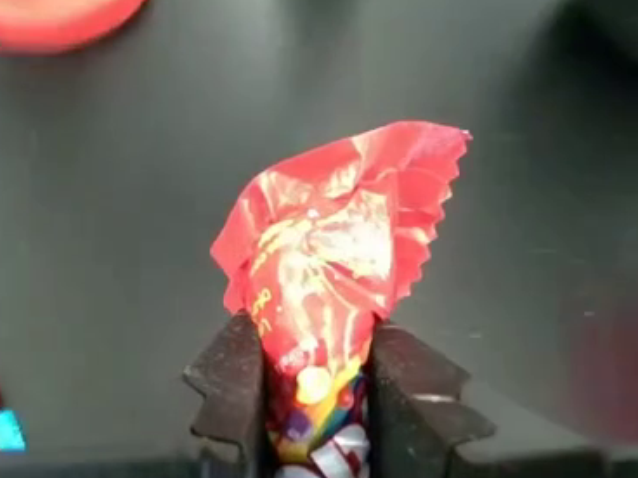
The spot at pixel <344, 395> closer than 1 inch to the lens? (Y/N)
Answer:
N
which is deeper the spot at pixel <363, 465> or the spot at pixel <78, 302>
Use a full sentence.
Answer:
Between the spot at pixel <78, 302> and the spot at pixel <363, 465>, the one that lies farther from the camera is the spot at pixel <78, 302>.
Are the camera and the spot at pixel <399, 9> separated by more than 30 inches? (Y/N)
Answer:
N
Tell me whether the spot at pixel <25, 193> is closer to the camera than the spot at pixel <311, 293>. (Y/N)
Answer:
N
